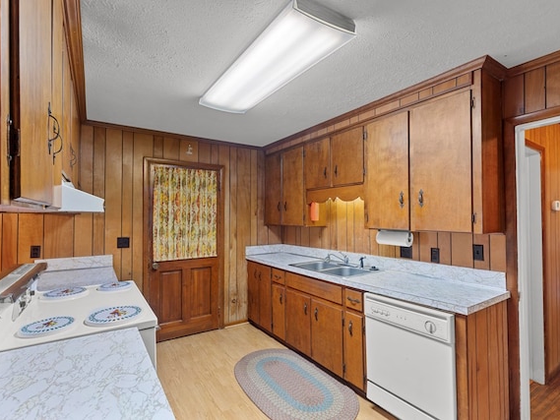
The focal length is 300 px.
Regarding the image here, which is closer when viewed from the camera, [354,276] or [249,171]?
[354,276]

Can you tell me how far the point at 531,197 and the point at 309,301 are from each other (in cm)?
224

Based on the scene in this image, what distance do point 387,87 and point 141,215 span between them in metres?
2.78

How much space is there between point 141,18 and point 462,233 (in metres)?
2.46

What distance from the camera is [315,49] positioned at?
1554 millimetres

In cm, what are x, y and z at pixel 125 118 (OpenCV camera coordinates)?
(-153, -90, 292)

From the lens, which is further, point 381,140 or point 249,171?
point 249,171

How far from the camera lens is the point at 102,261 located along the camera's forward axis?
10.0ft

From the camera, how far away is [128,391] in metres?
0.99

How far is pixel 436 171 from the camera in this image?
2.09 meters

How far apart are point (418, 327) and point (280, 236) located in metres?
2.59

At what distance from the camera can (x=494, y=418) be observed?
1852mm

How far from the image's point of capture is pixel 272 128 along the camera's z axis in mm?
3255

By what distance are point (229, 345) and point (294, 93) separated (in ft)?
8.85

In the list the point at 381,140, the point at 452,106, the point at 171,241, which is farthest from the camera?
the point at 171,241

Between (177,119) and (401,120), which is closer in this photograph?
(401,120)

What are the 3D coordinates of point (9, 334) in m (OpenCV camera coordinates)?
(-1.36, 0.63, 1.48)

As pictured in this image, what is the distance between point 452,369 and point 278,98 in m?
2.21

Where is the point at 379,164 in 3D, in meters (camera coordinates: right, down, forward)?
(0.83, -0.38, 2.50)

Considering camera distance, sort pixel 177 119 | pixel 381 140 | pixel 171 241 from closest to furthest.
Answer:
pixel 381 140
pixel 177 119
pixel 171 241

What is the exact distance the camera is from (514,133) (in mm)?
1996

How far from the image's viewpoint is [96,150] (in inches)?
121

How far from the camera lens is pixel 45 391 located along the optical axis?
100 cm
